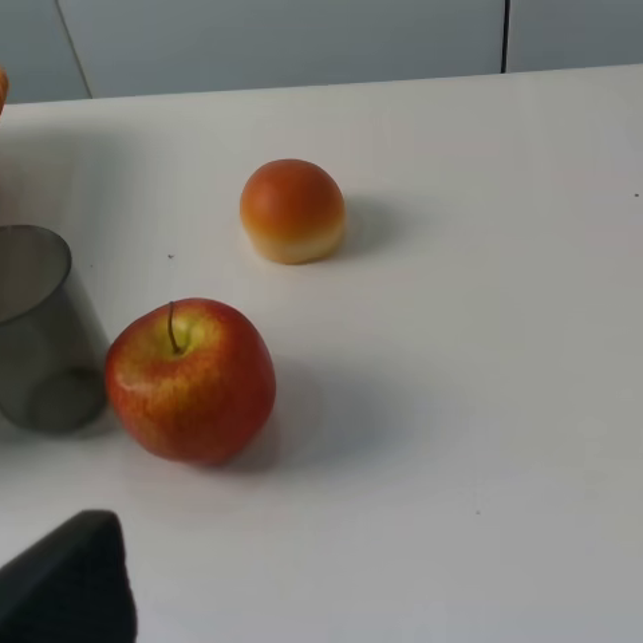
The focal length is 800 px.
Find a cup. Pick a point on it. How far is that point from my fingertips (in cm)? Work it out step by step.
Where the fingertips would meet: pixel (442, 533), depth: about 12.0 cm
Cup: pixel (43, 334), depth: about 38.3 cm
Ahead = object depth - fingertip depth = 38.3 - 12.0 = 26.3 cm
Right of the fingertips: about -17.7 cm
Down from the fingertips: about -2.7 cm
Total distance = sqrt(ahead^2 + right^2 + down^2) = sqrt(26.3^2 + (-17.7)^2 + (-2.7)^2) = 31.8 cm
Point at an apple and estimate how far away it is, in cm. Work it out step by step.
Location: (189, 371)
Opposite edges: (153, 311), (233, 456)
Size in pixels = sqrt((233 - 153)^2 + (456 - 311)^2) = 166 px
Actual size: about 8.3 cm
Depth = focal length * actual size / size in pixels = 800 * 8.3 / 166 = 40.0 cm
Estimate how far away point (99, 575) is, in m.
0.111
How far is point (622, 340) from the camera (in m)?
0.474
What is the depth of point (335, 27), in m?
0.770
